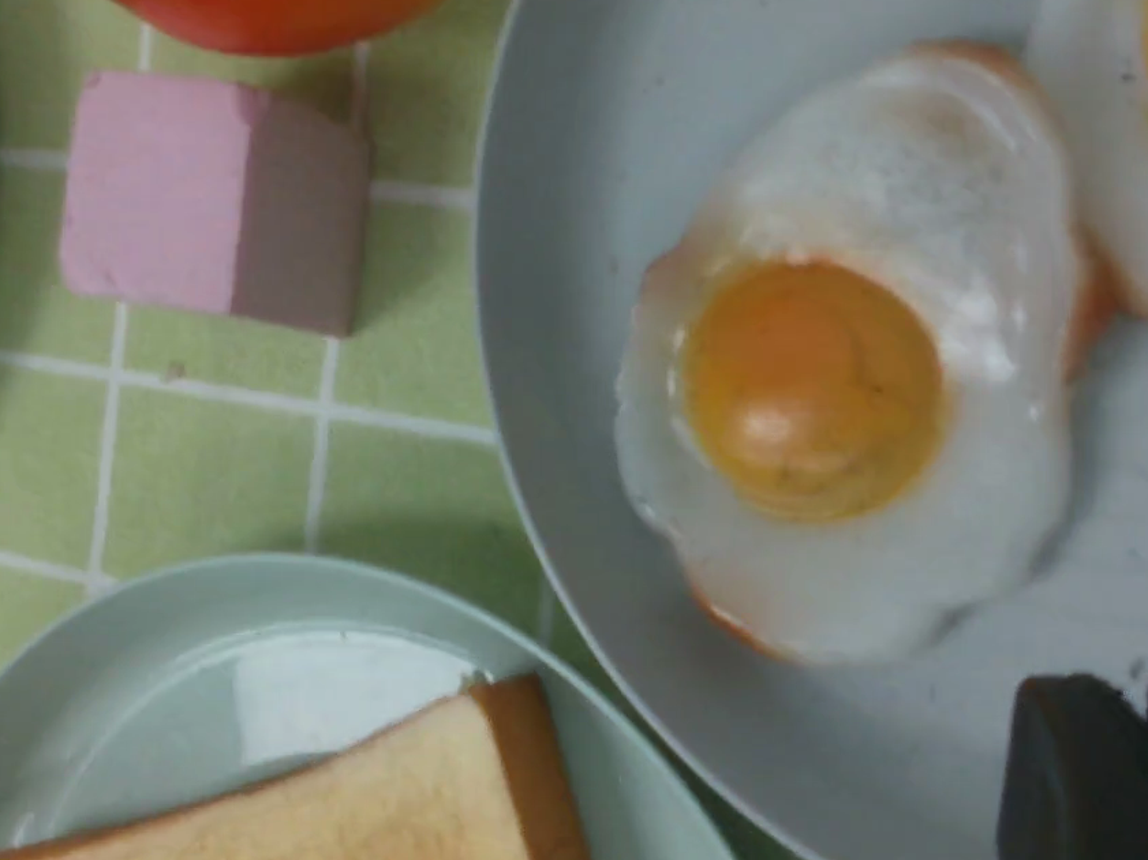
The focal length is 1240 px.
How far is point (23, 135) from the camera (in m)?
0.250
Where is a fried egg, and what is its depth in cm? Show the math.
Pixel: (863, 307)
Endpoints: (802, 659), (913, 48)
Span in pixels = √((913 - 802)² + (659 - 48)²) = 621 px
Actual span ≈ 9.0 cm
Depth = focal length × actual span / span in pixels = 1240 × 9.0 / 621 = 18.0 cm
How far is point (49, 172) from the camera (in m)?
0.248
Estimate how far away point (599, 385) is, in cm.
20.1
